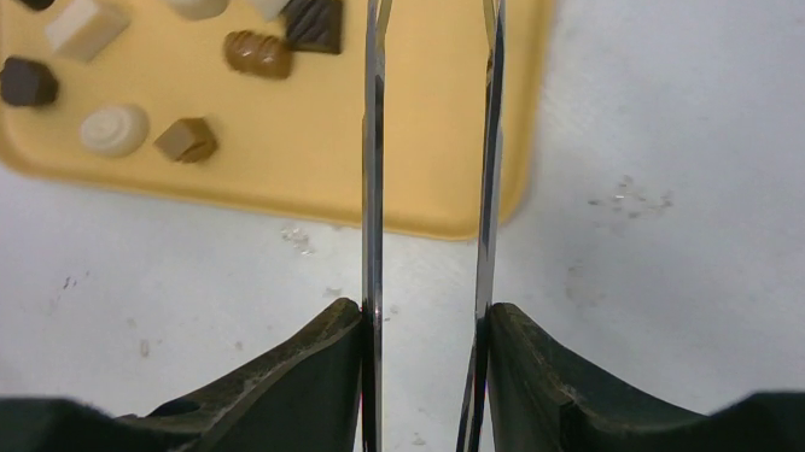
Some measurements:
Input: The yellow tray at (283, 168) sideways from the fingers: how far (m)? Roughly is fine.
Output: left 0.08
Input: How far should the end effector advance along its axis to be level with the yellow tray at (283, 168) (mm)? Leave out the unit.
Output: 128
